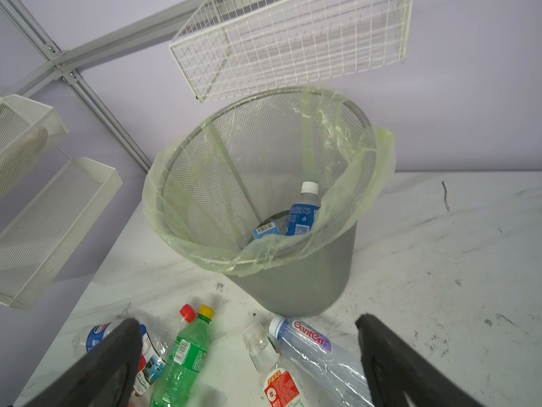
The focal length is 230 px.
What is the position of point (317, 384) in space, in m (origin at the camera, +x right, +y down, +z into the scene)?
(0.069, 0.260, 0.368)

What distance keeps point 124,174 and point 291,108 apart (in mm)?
644

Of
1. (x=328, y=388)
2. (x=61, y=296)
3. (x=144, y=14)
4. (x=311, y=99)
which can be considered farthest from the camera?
(x=61, y=296)

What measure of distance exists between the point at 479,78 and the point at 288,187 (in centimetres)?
34.2

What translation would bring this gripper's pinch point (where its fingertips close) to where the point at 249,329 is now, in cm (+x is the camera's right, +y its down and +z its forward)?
(-2.7, 15.3, 29.7)

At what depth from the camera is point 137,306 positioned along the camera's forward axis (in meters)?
0.518

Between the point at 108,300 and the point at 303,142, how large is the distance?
594 mm

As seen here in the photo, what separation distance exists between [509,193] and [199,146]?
55.7cm

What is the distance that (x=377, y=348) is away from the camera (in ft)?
0.282

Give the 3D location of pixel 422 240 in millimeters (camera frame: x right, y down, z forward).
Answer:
(273, 62, 451)

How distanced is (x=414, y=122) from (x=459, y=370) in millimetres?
382

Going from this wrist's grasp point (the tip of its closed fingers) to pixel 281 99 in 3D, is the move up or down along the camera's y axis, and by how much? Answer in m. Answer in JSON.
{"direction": "up", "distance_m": 0.195}

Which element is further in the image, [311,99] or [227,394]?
[227,394]

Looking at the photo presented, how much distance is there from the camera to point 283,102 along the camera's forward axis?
0.345 meters

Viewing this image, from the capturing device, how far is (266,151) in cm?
40.7

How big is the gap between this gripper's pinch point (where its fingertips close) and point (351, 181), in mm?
154

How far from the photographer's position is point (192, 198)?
340 mm

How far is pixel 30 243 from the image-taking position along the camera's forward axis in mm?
481

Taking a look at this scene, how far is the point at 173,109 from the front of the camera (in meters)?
0.583

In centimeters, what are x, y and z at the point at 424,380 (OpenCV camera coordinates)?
(4.0, 4.4, 6.7)

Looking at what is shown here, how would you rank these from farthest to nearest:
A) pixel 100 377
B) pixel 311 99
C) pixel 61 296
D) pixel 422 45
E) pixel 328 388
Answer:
pixel 61 296, pixel 422 45, pixel 328 388, pixel 311 99, pixel 100 377

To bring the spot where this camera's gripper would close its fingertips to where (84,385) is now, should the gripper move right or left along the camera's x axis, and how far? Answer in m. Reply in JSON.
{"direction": "left", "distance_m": 0.041}

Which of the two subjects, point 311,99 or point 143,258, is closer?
point 311,99

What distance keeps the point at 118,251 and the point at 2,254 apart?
239 millimetres

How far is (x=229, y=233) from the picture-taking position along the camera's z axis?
0.436 metres

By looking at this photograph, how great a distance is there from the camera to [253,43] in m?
0.408

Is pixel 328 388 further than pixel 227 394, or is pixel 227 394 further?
pixel 227 394
